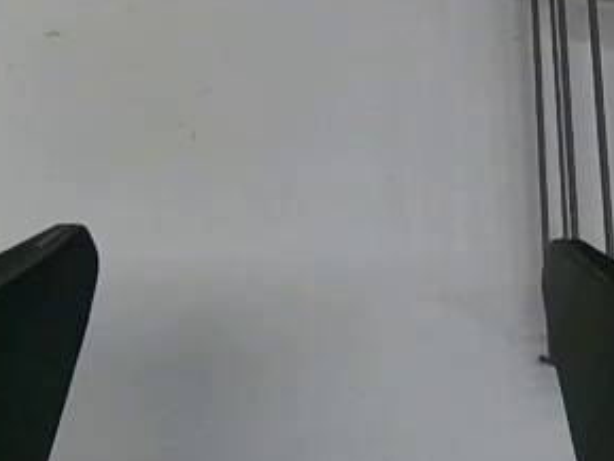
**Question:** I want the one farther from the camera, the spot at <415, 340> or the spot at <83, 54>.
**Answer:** The spot at <415, 340>.

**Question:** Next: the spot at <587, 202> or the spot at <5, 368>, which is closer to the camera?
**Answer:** The spot at <5, 368>.

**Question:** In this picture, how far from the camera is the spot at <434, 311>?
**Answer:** About 39.0 cm.

